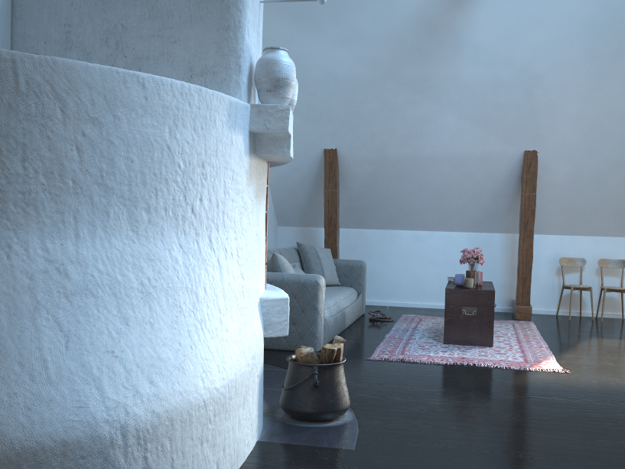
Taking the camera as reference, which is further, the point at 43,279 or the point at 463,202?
the point at 463,202

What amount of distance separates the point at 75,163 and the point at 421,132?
542 centimetres

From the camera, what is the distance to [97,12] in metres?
3.33

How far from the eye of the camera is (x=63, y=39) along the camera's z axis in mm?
3372

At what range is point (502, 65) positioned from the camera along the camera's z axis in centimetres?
667

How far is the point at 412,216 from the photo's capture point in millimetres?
8188

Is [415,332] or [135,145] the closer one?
[135,145]

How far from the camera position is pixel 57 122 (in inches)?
93.7

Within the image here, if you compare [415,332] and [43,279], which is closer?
[43,279]

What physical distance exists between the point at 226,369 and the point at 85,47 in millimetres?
1751

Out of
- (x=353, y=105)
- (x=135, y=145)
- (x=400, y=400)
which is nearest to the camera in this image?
(x=135, y=145)

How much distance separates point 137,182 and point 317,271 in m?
4.64

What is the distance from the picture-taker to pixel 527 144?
7.21 m

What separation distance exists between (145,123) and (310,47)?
466 centimetres

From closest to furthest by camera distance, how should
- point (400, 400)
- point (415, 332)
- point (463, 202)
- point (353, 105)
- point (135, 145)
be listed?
1. point (135, 145)
2. point (400, 400)
3. point (415, 332)
4. point (353, 105)
5. point (463, 202)

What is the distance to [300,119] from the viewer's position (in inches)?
298

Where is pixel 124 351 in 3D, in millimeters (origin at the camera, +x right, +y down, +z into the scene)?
(-624, 389, 2280)

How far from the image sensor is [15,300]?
7.20 ft

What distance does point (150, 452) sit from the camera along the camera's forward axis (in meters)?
2.21

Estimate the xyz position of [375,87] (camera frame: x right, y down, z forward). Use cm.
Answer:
(66, -154, 712)

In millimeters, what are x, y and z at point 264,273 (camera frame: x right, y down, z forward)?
(-261, 213, 3706)

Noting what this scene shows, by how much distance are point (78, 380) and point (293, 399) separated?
5.28ft

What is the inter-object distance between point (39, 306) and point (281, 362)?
294 cm
